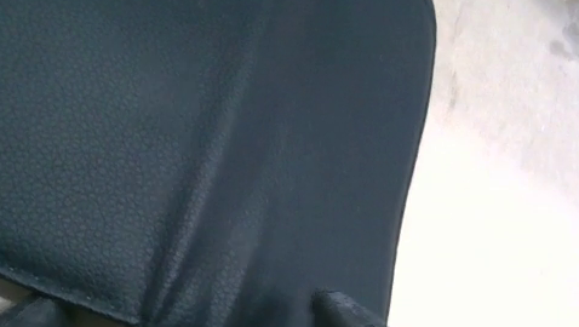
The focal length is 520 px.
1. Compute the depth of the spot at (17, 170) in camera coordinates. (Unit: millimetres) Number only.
128
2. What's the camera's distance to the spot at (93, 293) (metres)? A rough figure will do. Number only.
0.13
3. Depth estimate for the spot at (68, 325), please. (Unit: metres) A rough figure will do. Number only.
0.14
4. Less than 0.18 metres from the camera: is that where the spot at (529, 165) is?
No
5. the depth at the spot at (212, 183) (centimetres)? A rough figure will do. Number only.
16
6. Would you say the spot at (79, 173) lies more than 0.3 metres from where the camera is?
No
